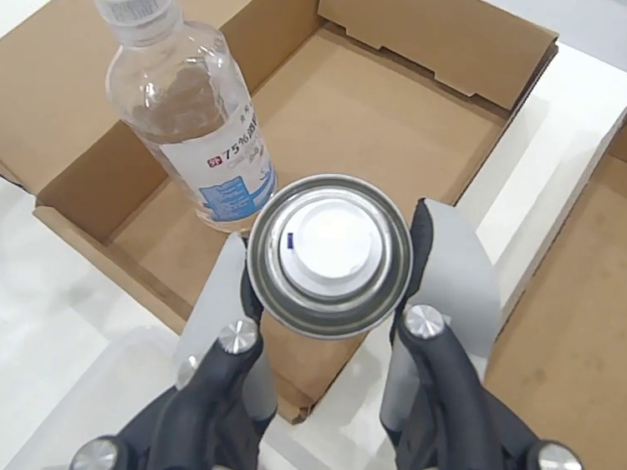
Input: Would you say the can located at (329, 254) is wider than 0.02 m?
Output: Yes.
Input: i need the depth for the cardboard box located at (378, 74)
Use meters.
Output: Estimated at 0.362 m.
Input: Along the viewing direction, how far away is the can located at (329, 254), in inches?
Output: About 3.4 in from the camera.
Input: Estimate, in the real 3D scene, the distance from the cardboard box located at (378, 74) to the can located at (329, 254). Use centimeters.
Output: That's roughly 31.9 cm.
